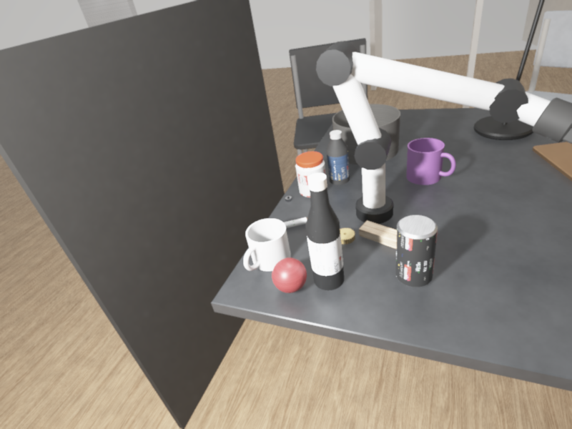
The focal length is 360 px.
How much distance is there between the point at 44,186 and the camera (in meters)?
0.720

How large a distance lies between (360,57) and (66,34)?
1.937 feet

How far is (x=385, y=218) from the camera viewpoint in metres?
0.826

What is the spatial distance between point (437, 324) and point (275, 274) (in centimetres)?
28.9

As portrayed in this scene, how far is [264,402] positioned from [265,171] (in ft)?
3.054

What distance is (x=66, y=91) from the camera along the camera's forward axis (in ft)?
2.444

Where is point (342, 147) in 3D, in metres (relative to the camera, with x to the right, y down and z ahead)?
(0.149, -0.176, 0.951)

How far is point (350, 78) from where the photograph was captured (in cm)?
68.7

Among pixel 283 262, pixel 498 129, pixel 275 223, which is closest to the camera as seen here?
pixel 283 262

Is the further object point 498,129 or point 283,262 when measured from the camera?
point 498,129

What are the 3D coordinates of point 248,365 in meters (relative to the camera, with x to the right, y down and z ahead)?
(-0.144, 0.582, 1.391)

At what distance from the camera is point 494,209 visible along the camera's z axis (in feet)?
2.677

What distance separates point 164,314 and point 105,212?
0.385 meters

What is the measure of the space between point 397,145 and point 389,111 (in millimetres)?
122

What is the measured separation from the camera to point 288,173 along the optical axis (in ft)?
8.623

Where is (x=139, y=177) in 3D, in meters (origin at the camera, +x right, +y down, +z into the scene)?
(-0.383, -0.096, 0.948)

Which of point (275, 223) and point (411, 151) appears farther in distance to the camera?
point (411, 151)

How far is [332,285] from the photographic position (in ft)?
2.247

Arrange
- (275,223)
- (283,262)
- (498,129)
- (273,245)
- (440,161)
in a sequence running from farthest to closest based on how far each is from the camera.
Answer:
(498,129) → (440,161) → (275,223) → (273,245) → (283,262)

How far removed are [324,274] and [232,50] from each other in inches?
38.57

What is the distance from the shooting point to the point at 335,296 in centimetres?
67.8

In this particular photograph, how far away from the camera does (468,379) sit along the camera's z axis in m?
1.221

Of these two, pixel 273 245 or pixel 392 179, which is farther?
pixel 392 179
